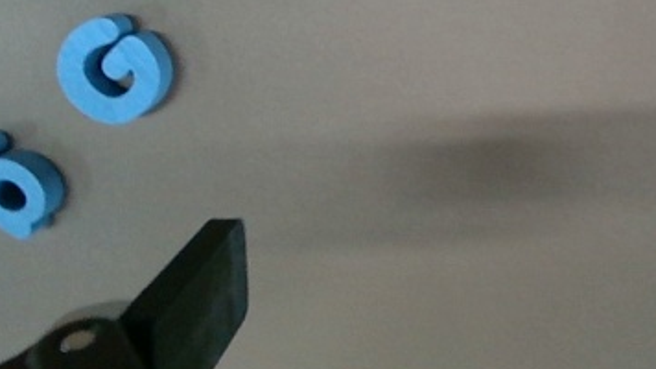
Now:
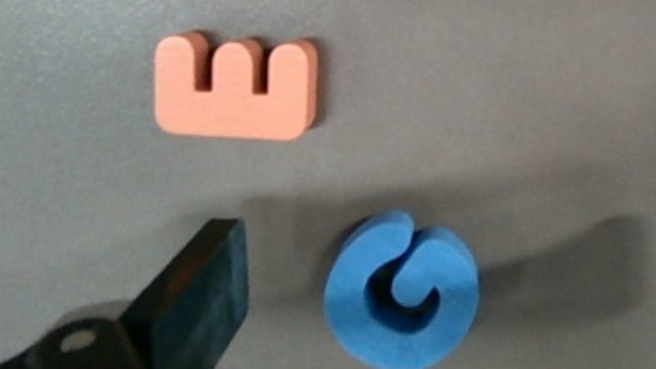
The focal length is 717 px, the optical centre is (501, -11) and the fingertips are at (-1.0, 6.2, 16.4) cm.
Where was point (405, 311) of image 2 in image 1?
[110, 81]
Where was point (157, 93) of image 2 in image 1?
out of view
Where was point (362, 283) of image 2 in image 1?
[82, 55]
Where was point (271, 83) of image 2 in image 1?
out of view
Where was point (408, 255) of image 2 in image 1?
[115, 43]
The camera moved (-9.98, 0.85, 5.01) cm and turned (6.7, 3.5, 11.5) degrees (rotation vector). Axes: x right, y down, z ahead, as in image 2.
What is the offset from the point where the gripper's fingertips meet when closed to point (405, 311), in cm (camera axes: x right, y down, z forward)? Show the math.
Match in image 1: (110, 81)
Lens distortion: small
Without the rotation = (110, 81) rotated by (-6.7, -3.5, -11.5) degrees = (76, 259)
Parallax in x = 76 - 405 = -329 px
Pixels from centre = 76 - 501 = -425 px
Depth = (focal length × move right - pixels from centre × move ahead) / parallax = (717 × (-9.98) - (-425) × 5.01) / (-329) = (-7155.66 - (-2129.25)) / (-329) = -5026.41 / (-329) = 15.3 cm
Right of the camera = (x - centre x) × depth / focal length = (405 - 501) × 15.3 / 717 = -2.0 cm
Down from the camera = (y - centre y) × depth / focal length = (311 - (-11)) × 15.3 / 717 = 6.9 cm
Offset = (right, down, depth) - fingertips = (-2.0, 6.9, 15.3) - (-1.0, 6.2, 16.4) = (-1.0, 0.7, -1.1) cm
Between the fingers? yes
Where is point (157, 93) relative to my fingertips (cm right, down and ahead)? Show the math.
Match in image 1: out of view, so can't triangulate
Estimated depth ≈ 14.6 cm
Right of the camera = (x - centre x) × depth / focal length = (157 - 501) × 14.6 / 717 = -7.0 cm
Down from the camera = (y - centre y) × depth / focal length = (93 - (-11)) × 14.6 / 717 = 2.1 cm
Offset = (right, down, depth) - fingertips = (-7.0, 2.1, 14.6) - (-1.0, 6.2, 16.4) = (-6.0, -4.1, -1.8) cm
Between the fingers? no
